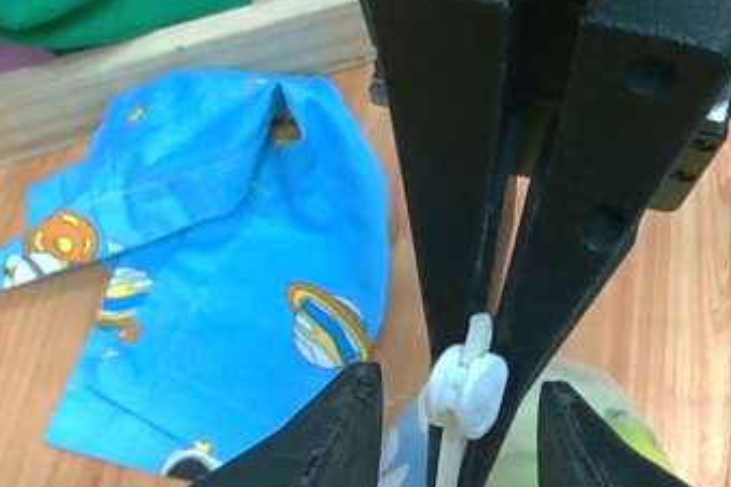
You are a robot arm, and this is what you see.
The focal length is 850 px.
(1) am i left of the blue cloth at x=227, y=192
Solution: No
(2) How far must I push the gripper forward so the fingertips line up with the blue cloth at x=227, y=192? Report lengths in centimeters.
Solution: That'd be 21.3 cm.
